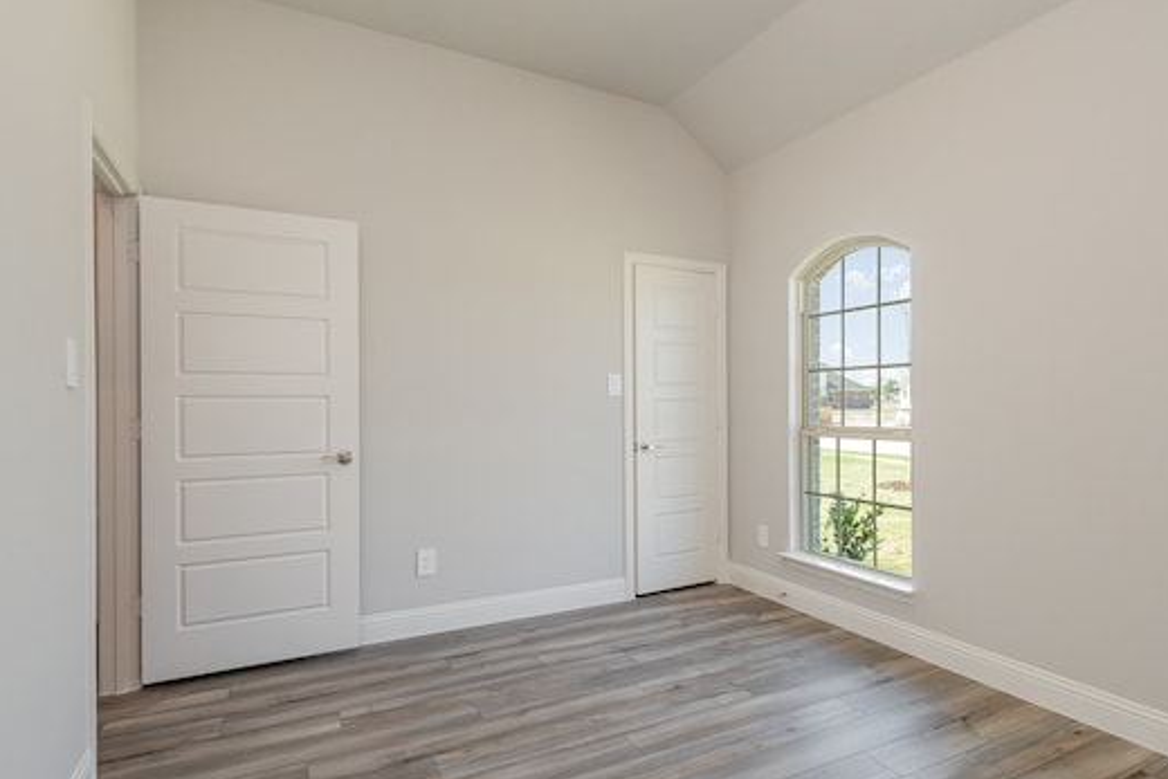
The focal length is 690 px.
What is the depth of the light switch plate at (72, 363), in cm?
200.8
